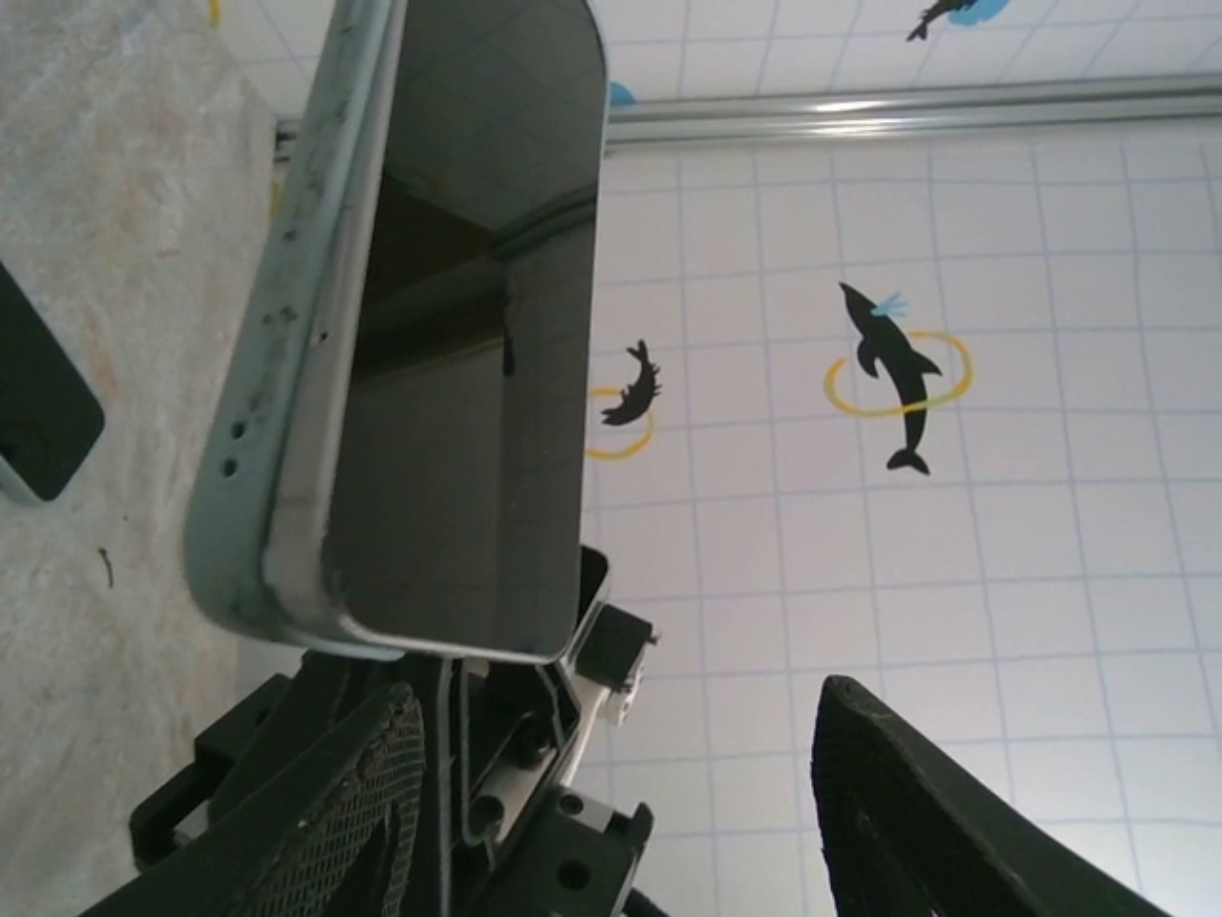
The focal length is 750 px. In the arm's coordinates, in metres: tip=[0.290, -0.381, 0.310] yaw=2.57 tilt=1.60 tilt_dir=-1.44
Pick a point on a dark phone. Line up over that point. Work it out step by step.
Dark phone: pixel (52, 419)
Spot straight below the gripper: left of the picture
Error right in the picture ~ -0.128 m, after correcting for the viewing angle (in raw pixels, the point is right of the landing spot)
Error up in the picture ~ 0.259 m
Picture right, in the arm's axes = (cos(yaw), sin(yaw)) = (cos(2.57), sin(2.57)) = (-0.841, 0.541)
Picture up, in the arm's axes = (-sin(yaw), cos(yaw)) = (-0.541, -0.841)
Move = error right * picture right + error up * picture up = -0.128 * (-0.841, 0.541) + 0.259 * (-0.541, -0.841) = (-0.032, -0.287) m
Goal = tip + move = (0.290, -0.381) + (-0.032, -0.287) = (0.258, -0.668) m
Length of the move = sqrt((-0.032)**2 + (-0.287)**2) = 0.289 m
Lined up to begin with (within 0.02 m)? 0.289 >= 0.02, so no
